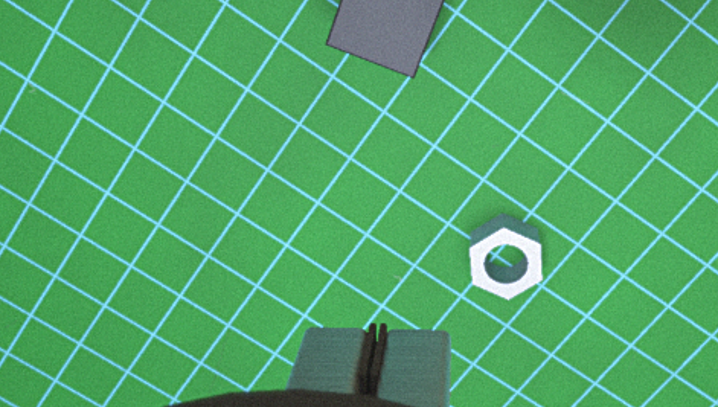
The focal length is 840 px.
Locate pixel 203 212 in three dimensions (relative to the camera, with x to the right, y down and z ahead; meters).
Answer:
(-0.074, 0.004, 0.416)

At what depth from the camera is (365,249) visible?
41.3 cm

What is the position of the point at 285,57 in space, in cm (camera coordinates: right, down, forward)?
(-3.3, -6.6, 37.9)

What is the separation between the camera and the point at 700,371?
0.417 meters

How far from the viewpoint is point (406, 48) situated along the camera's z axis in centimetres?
33.1

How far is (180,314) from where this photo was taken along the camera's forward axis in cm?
44.1

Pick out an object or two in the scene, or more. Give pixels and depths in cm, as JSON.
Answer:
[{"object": "nut", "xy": [511, 275], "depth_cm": 39.8}, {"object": "block", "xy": [387, 9], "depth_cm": 32.6}]

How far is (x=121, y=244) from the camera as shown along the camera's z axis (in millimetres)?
429

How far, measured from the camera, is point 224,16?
375mm

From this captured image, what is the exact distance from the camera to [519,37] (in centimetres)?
36.1

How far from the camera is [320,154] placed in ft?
1.299
